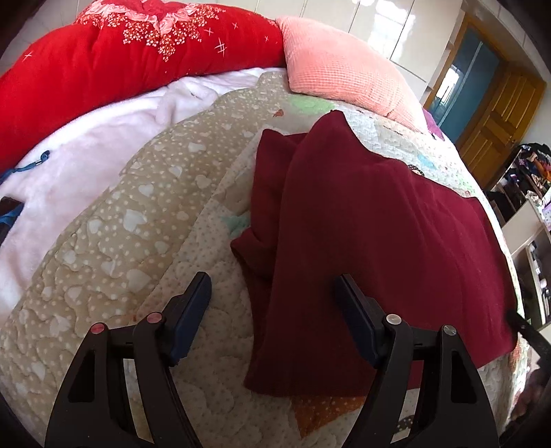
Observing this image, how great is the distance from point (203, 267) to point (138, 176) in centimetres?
9.6

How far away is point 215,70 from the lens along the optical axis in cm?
34.4

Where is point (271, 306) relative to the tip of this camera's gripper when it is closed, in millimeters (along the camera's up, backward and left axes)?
(-3, 36, 0)

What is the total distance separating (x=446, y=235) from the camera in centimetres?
16.3

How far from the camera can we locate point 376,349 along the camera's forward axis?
0.199ft

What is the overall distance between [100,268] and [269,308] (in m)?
0.109

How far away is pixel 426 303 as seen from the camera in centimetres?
11.6

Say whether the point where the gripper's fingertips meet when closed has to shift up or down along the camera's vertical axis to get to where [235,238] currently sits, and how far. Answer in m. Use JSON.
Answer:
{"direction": "up", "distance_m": 0.026}

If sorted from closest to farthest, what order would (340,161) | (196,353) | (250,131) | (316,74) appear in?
(196,353)
(340,161)
(250,131)
(316,74)

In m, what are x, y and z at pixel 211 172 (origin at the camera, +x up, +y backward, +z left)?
(0.046, -0.174, 0.053)

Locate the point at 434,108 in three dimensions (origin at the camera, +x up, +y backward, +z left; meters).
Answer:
(1.609, -1.936, -2.219)

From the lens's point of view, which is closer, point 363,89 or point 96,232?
point 96,232

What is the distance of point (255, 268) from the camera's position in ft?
0.396

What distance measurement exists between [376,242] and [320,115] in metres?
0.266

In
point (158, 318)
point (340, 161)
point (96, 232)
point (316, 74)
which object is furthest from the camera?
point (316, 74)

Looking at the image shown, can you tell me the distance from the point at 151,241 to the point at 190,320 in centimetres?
6.7

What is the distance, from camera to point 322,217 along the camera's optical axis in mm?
125

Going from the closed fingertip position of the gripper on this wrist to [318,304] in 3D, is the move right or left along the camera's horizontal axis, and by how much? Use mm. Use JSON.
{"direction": "right", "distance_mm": 23}

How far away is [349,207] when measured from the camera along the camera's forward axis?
0.441 feet

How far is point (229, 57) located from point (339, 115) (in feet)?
1.037

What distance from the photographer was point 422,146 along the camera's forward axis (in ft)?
1.274

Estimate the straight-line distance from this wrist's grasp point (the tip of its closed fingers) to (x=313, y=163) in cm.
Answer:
8.8

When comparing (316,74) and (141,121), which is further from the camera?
(316,74)

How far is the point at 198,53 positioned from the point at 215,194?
0.310m

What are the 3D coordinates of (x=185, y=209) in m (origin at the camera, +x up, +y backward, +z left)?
(0.012, -0.144, 0.062)

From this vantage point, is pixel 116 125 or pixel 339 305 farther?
pixel 116 125

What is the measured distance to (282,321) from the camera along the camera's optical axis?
0.092 metres
